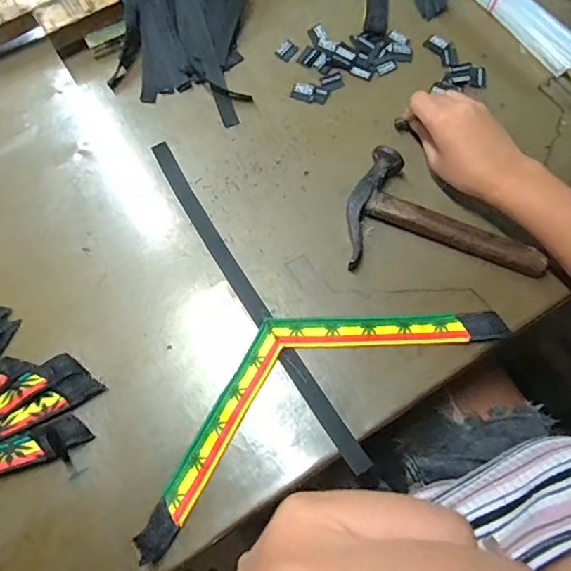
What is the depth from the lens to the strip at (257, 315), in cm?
46.2
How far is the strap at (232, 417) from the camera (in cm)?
42.8
